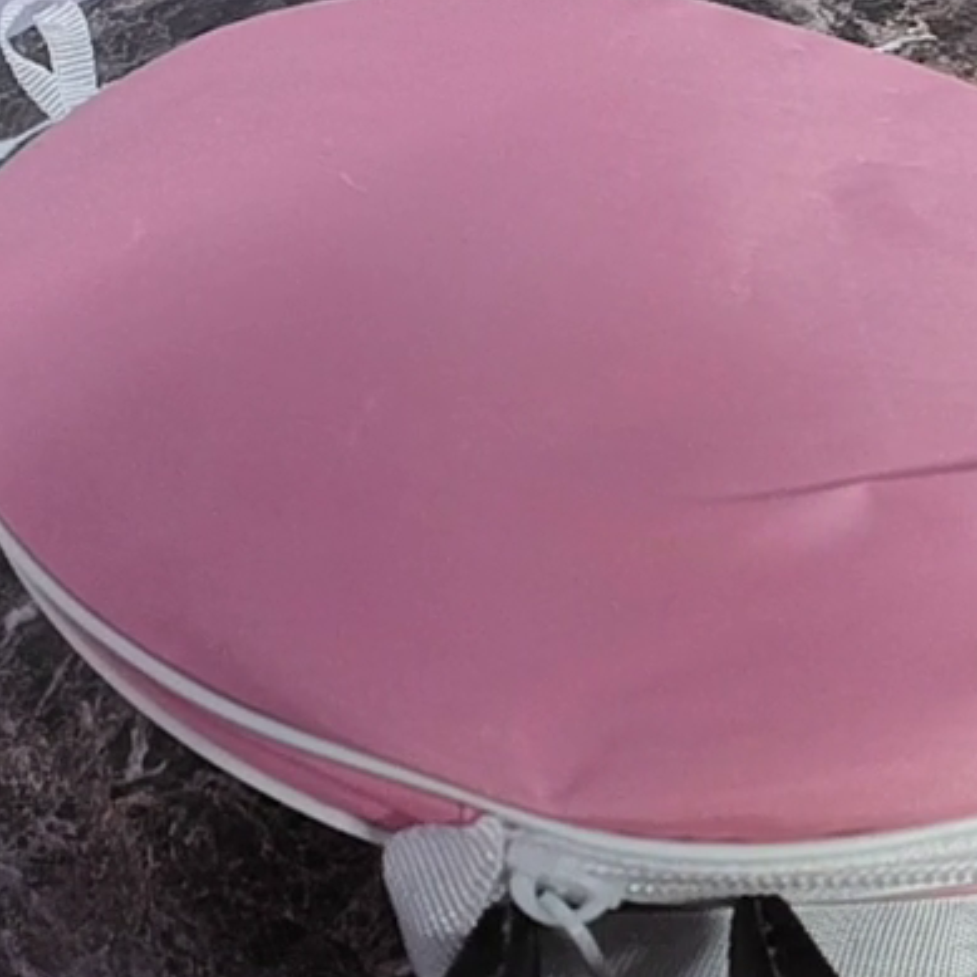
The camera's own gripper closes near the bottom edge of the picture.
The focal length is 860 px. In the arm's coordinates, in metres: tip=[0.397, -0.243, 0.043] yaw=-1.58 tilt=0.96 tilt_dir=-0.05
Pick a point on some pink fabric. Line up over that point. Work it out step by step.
Pink fabric: at (664, 415)
Spot straight below the gripper: (629, 938)
Gap right in the image ~ 0.007 m
Gap up in the image ~ 0.082 m
Image right, in the arm's axes = (cos(yaw), sin(yaw)) = (cos(-1.58), sin(-1.58)) = (-0.009, -1.000)
Image up, in the arm's axes = (-sin(yaw), cos(yaw)) = (1.000, -0.009)
Move = gap right * image right + gap up * image up = 0.007 * (-0.009, -1.000) + 0.082 * (1.000, -0.009) = (0.082, -0.008) m
Target = tip + move = (0.397, -0.243) + (0.082, -0.008) = (0.479, -0.251) m
Distance to move = sqrt(0.082**2 + (-0.008)**2) = 0.082 m
Lined up before the move (within 0.02 m)? 0.082 >= 0.02, so no
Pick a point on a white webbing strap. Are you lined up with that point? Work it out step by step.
White webbing strap: at (61, 86)
Spot straight below the gripper: (629, 938)
Gap right in the image ~ -0.181 m
Gap up in the image ~ 0.226 m
Image right, in the arm's axes = (cos(yaw), sin(yaw)) = (cos(-1.58), sin(-1.58)) = (-0.009, -1.000)
Image up, in the arm's axes = (-sin(yaw), cos(yaw)) = (1.000, -0.009)
Move = gap right * image right + gap up * image up = -0.181 * (-0.009, -1.000) + 0.226 * (1.000, -0.009) = (0.228, 0.179) m
Target = tip + move = (0.397, -0.243) + (0.228, 0.179) = (0.625, -0.064) m
Distance to move = sqrt(0.228**2 + 0.179**2) = 0.290 m
Lined up (within 0.02 m)? 0.290 >= 0.02, so no
